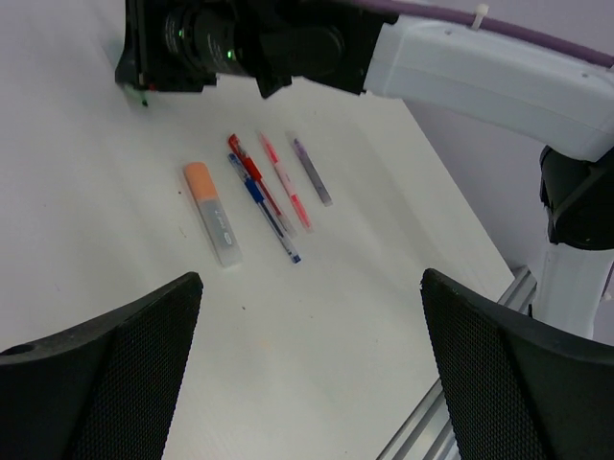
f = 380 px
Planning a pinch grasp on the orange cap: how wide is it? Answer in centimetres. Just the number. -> 2.4
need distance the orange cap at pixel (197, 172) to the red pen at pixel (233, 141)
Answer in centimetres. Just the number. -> 8.3
